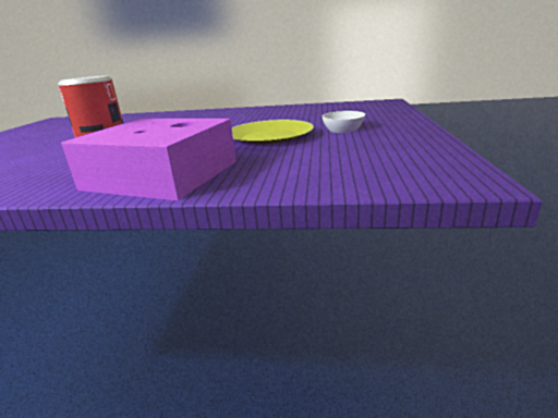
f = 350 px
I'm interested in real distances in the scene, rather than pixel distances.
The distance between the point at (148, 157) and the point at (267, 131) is 31.1 cm.
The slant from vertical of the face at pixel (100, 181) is 0 deg.
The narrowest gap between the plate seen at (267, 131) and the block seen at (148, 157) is 5.8 cm.
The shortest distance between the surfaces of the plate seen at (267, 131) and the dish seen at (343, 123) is 2.2 cm.
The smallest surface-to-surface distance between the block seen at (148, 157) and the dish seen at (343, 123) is 19.2 cm.
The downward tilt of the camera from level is 25 deg.
